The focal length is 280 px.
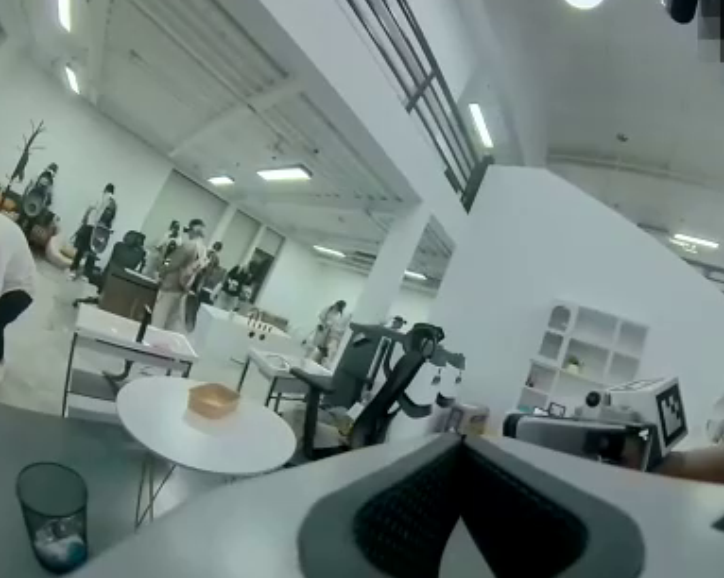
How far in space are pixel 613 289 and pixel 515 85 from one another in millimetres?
3517

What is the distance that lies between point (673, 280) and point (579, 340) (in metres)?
1.26

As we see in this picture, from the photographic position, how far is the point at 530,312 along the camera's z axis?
251.4 centimetres

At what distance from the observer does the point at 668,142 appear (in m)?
2.70

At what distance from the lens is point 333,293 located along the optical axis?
6.44 meters

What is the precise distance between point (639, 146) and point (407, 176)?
4730mm

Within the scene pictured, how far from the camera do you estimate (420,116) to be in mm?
2654

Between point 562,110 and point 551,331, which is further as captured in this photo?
point 562,110

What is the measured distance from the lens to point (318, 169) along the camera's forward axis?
3.82m

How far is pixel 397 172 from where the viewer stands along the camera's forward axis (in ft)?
8.13

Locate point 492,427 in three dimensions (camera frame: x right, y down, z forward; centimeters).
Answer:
(115.8, 133.5, 231.4)

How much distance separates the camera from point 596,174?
4.45 m

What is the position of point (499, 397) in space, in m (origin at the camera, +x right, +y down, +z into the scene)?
(1.265, 1.060, 2.385)

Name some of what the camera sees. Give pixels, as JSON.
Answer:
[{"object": "container", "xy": [214, 399]}, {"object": "trash bin", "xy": [50, 512]}]

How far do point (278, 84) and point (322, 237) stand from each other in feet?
12.72

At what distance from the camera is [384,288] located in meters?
2.72

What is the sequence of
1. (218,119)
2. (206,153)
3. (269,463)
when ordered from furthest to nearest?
(206,153) → (218,119) → (269,463)

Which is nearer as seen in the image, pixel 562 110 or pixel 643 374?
pixel 643 374
